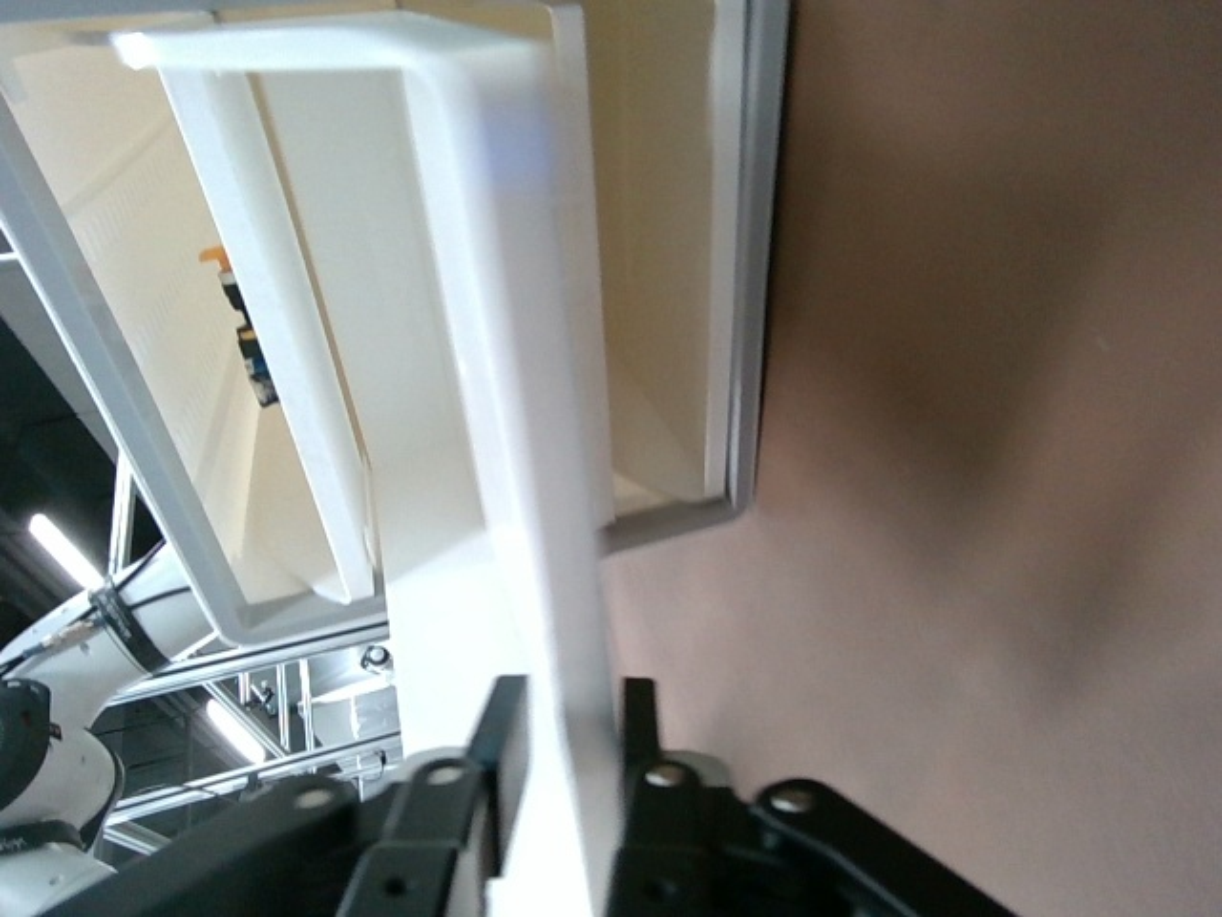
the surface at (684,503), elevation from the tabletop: 3.4 cm.
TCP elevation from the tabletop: 15.3 cm.
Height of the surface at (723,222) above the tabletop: 2.3 cm.
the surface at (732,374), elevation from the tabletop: 1.7 cm.
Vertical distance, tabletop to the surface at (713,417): 2.4 cm.
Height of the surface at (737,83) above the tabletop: 2.2 cm.
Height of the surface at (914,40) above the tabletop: 0.0 cm.
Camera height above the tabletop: 17.1 cm.
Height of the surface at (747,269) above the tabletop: 1.5 cm.
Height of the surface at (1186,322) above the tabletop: 0.0 cm.
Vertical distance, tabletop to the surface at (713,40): 2.9 cm.
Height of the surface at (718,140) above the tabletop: 2.5 cm.
